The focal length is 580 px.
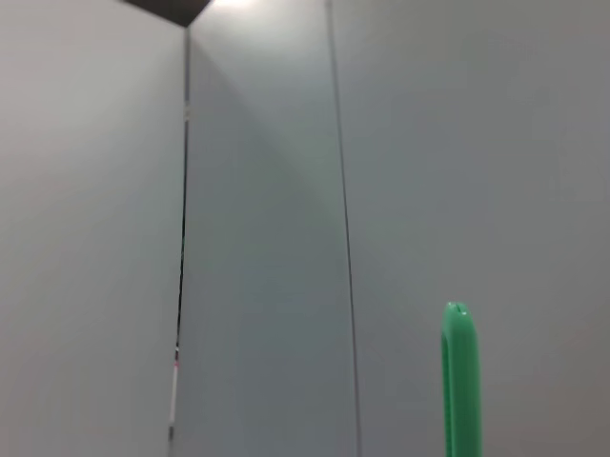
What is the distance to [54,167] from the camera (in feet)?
2.986

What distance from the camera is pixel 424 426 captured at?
559mm

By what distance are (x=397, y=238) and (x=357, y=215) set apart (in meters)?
0.074

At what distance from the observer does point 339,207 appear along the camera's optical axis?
0.721m

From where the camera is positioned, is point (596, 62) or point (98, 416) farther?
point (98, 416)

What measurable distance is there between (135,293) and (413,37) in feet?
1.893

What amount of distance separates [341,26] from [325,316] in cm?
39.3

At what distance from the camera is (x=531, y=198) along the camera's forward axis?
0.523 metres

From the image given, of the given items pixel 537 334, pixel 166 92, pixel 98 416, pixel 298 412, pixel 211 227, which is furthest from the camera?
pixel 166 92

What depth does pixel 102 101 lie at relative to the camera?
3.280 ft

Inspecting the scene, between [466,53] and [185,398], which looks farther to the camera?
[185,398]

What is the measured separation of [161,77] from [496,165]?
0.743 meters

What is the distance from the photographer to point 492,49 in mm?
584

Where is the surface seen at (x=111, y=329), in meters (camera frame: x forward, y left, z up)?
(0.889, 0.305, -0.153)

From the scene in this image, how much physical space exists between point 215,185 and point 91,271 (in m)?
0.240

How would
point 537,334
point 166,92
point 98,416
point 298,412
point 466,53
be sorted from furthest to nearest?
point 166,92
point 98,416
point 298,412
point 466,53
point 537,334

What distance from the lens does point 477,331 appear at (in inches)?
21.14

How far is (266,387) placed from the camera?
0.755 meters

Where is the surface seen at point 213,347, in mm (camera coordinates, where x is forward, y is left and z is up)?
(876, 149, -179)

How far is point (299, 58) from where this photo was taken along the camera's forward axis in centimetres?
85.3

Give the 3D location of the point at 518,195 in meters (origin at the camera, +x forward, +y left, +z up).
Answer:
(0.533, -0.190, 0.032)

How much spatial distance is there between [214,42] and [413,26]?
20.28 inches

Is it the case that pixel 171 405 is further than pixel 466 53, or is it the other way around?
pixel 171 405
